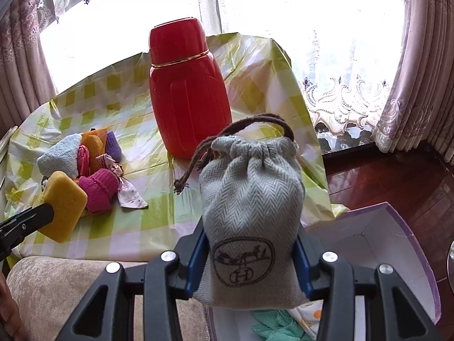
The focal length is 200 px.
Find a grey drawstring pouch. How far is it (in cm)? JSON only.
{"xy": [252, 213], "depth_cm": 8.8}
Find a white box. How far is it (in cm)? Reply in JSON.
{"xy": [403, 232], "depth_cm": 23.9}
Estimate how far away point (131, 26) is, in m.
0.50
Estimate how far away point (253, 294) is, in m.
0.10
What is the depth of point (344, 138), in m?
1.20
